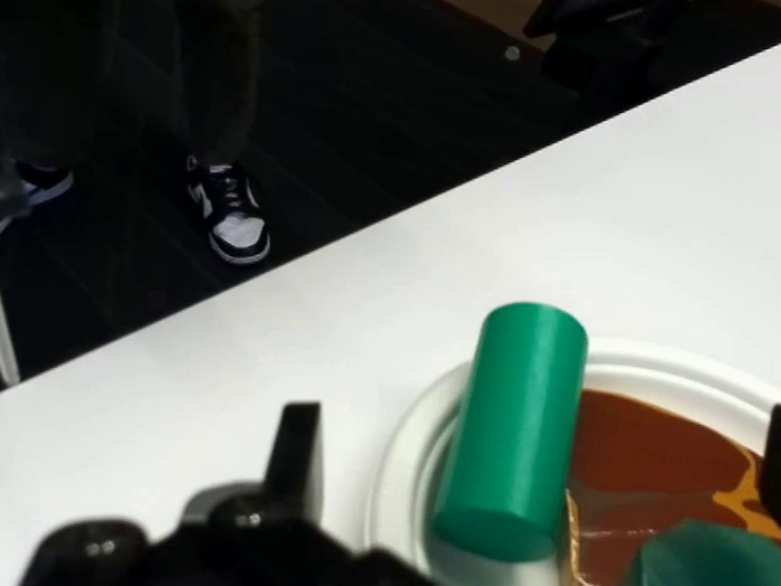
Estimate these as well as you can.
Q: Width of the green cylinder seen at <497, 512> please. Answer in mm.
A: Something like 28 millimeters.
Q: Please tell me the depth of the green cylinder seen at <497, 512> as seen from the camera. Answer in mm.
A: Depth: 186 millimeters.
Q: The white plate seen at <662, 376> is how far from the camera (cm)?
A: Its depth is about 24.9 centimeters.
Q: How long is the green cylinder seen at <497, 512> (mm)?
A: 66 millimeters, roughly.
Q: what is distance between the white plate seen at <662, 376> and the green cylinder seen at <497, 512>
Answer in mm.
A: Roughly 91 millimeters in a straight line.
